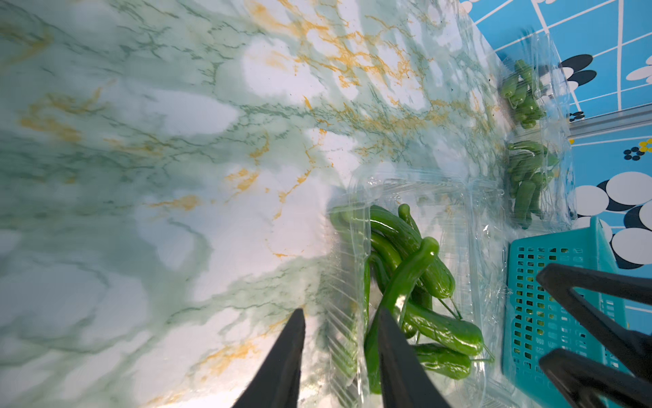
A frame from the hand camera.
Question: quick check: the curved pepper at pixel (458, 335) left or right of the tool tip
Answer: right

Question: Determine the displacement, expressed in the gripper frame, that brings the fingertips to the teal basket at pixel (542, 329).
Answer: right: 0.281 meters / down: 0.212 meters / forward: 0.136 meters

Question: How far ahead of your fingertips is the curved pepper at pixel (458, 335), counting only the way the gripper faces?
Answer: 0.041 meters

